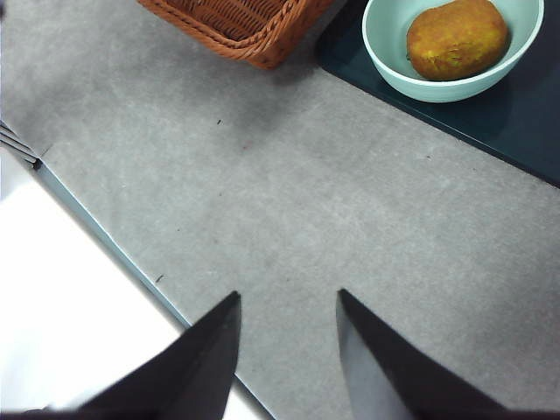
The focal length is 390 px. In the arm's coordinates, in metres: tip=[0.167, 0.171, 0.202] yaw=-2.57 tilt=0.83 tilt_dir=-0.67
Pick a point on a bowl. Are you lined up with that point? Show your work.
Bowl: pixel (388, 17)
Spot straight below the gripper: (371, 346)
Offset right in the picture ≈ 0.038 m
Offset up in the picture ≈ 0.248 m
Picture right, in the arm's axes = (cos(yaw), sin(yaw)) = (cos(-2.57), sin(-2.57)) = (-0.841, -0.541)
Picture up, in the arm's axes = (-sin(yaw), cos(yaw)) = (0.541, -0.841)
Move = offset right * picture right + offset up * picture up = 0.038 * (-0.841, -0.541) + 0.248 * (0.541, -0.841) = (0.102, -0.229) m
Goal = tip + move = (0.167, 0.171) + (0.102, -0.229) = (0.269, -0.058) m
Distance to move = sqrt(0.102^2 + (-0.229)^2) = 0.251 m
Lined up (within 0.02 m)? 0.251 >= 0.02, so no
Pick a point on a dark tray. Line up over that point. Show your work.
Dark tray: pixel (510, 122)
Spot straight below the gripper: (371, 346)
Offset right in the picture ≈ 0.117 m
Offset up in the picture ≈ 0.159 m
Picture right, in the arm's axes = (cos(yaw), sin(yaw)) = (cos(-2.57), sin(-2.57)) = (-0.841, -0.541)
Picture up, in the arm's axes = (-sin(yaw), cos(yaw)) = (0.541, -0.841)
Move = offset right * picture right + offset up * picture up = 0.117 * (-0.841, -0.541) + 0.159 * (0.541, -0.841) = (-0.012, -0.197) m
Goal = tip + move = (0.167, 0.171) + (-0.012, -0.197) = (0.155, -0.026) m
Distance to move = sqrt((-0.012)^2 + (-0.197)^2) = 0.197 m
Lined up already (within 0.02 m)? 0.197 >= 0.02, so no
